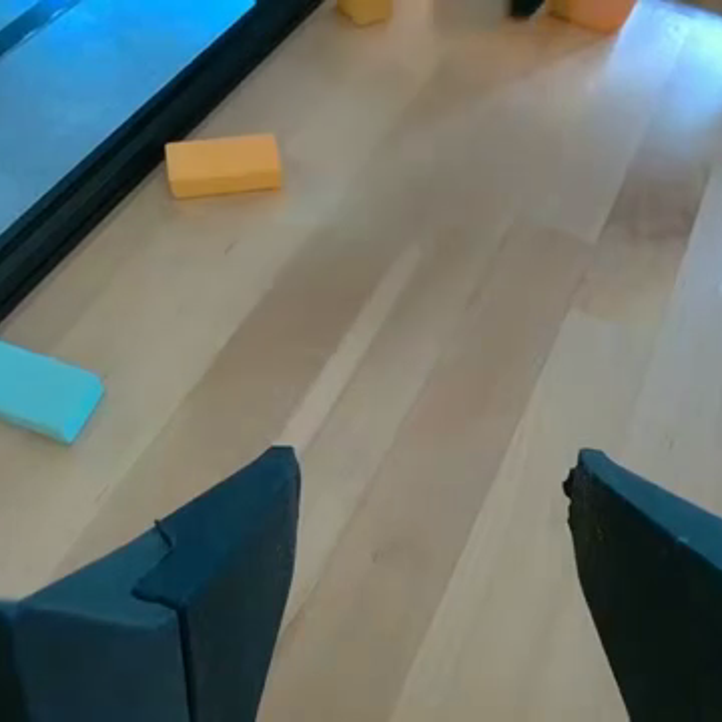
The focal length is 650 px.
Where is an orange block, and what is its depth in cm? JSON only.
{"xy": [221, 165], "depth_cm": 35.8}
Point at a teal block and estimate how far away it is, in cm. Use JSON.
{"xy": [23, 386], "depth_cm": 28.0}
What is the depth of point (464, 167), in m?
0.393
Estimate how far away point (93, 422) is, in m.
0.287
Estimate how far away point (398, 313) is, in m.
0.332
